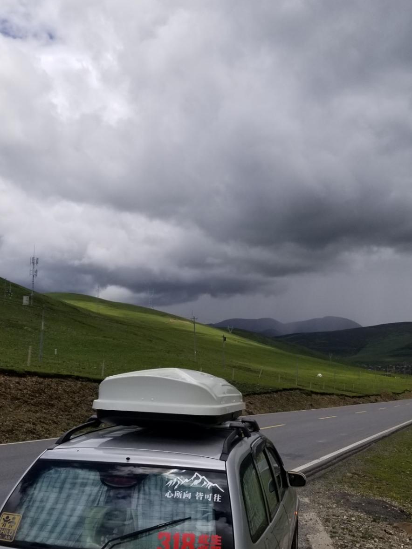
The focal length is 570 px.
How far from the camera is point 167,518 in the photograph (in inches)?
135

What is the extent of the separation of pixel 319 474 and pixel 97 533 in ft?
33.6

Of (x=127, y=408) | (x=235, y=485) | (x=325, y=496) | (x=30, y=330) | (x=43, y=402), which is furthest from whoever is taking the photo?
(x=30, y=330)

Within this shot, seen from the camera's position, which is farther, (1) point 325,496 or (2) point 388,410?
(2) point 388,410

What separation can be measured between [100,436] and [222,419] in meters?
0.92

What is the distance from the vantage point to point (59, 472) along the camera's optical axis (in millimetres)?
3763

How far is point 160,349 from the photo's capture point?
74.0 meters

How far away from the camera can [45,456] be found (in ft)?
12.9

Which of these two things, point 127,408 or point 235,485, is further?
point 127,408

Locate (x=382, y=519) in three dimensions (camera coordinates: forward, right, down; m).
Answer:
(9.10, 2.87, 4.00)

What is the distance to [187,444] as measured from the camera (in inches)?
156

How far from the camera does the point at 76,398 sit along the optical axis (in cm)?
2392

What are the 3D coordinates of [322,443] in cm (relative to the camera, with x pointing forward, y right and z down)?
(1875, 389, 563)

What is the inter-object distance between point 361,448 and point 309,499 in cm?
860

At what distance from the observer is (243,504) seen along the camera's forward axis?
3.59 m

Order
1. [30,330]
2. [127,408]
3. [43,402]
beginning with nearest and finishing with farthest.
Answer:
[127,408]
[43,402]
[30,330]

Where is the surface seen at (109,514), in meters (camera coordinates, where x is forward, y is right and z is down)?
(3.49, -0.58, 1.46)

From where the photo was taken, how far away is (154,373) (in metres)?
4.52

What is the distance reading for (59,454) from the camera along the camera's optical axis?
3897 millimetres

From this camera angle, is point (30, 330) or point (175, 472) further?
point (30, 330)

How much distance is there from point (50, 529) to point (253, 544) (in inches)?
48.8

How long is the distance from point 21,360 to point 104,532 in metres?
33.5

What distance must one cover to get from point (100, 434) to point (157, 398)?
561 mm
